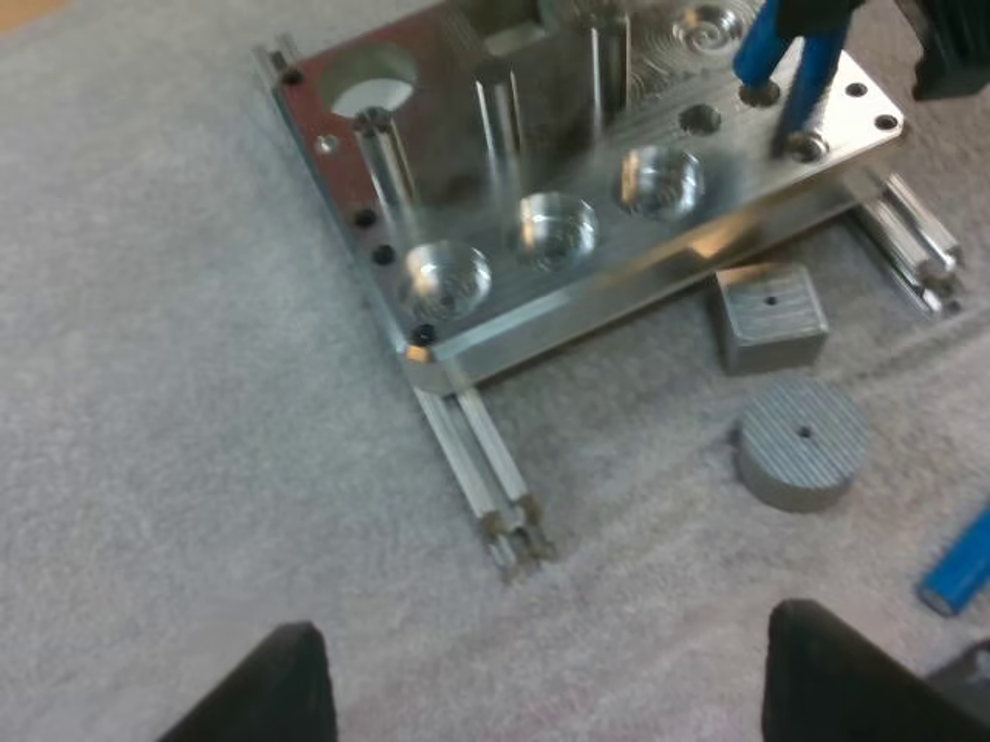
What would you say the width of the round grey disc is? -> Approximately 1.9 inches.
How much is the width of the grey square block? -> Approximately 1.7 inches.
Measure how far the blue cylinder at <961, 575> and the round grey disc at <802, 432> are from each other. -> Approximately 3.2 inches.
